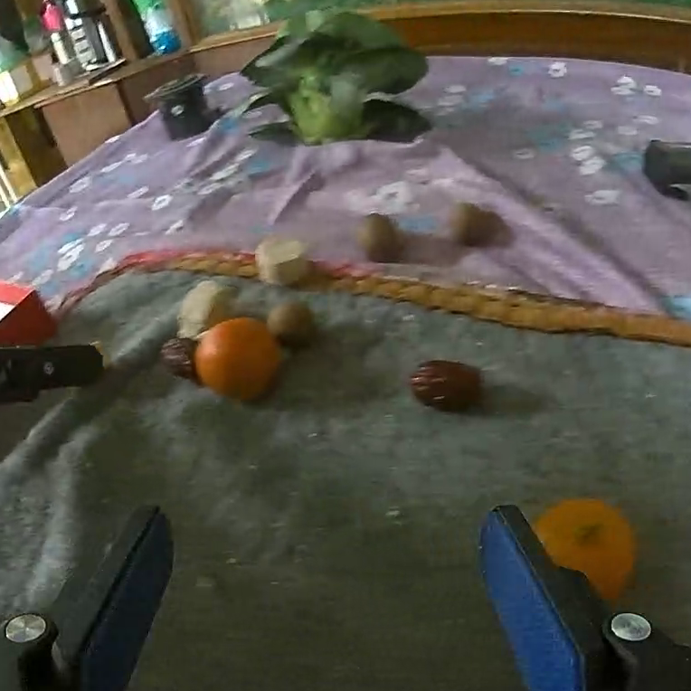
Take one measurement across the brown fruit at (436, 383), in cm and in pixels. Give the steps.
Physical size: about 2.7 cm
Edge pixels: (410, 380), (481, 390)
Size in the image = sqrt((481 - 410)^2 + (390 - 380)^2) = 72 px
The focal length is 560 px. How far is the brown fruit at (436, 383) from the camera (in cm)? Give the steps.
Depth = focal length * physical size / size in the image = 560 * 2.7 / 72 = 21.0 cm
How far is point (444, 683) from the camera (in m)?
0.140
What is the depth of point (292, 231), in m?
0.344
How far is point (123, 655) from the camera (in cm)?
7.6
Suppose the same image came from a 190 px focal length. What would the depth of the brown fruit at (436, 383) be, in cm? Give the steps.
Depth = focal length * physical size / size in the image = 190 * 2.7 / 72 = 7.1 cm
